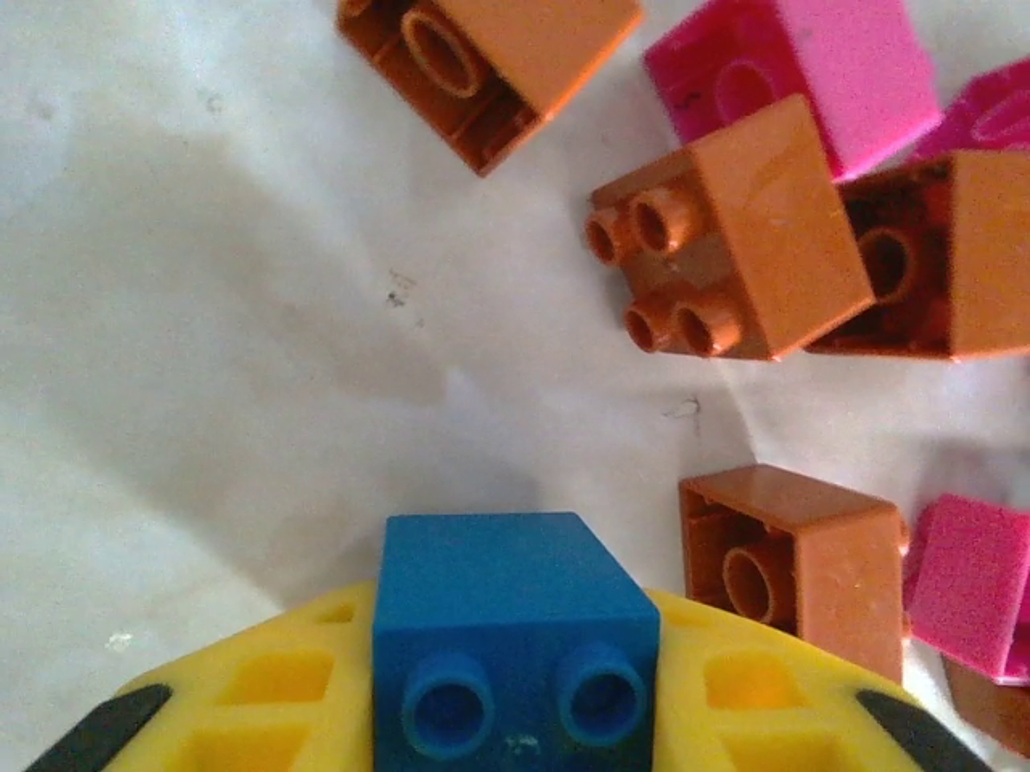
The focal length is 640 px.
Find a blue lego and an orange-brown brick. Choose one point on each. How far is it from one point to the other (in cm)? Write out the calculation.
Blue lego: at (517, 636), depth ≈ 6.7 cm
Orange-brown brick: at (728, 234), depth ≈ 8.2 cm
Offset across the image ≈ 5.4 cm
Depth offset = 8.2 - 6.7 = 1.5 cm
Distance = √(offset across the image² + depth offset²) = √(5.4² + 1.5²) = 5.6 cm
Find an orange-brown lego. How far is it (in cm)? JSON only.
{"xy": [813, 534], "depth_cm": 9.1}
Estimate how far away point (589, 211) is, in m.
0.11
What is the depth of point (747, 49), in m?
0.09
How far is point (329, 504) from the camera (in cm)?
10.2
